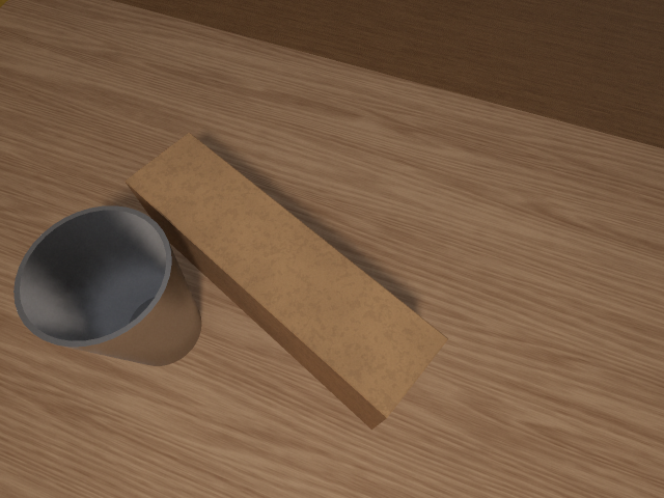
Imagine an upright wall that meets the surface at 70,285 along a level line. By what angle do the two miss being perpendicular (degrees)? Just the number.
83

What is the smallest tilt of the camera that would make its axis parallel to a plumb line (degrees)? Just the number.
26

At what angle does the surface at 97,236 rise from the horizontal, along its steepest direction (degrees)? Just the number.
83

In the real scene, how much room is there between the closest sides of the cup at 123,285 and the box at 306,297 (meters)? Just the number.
0.011

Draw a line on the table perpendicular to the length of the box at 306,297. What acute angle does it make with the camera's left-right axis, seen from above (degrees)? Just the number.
49

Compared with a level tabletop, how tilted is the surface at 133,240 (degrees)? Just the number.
84

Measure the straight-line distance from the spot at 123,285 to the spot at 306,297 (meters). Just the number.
0.149

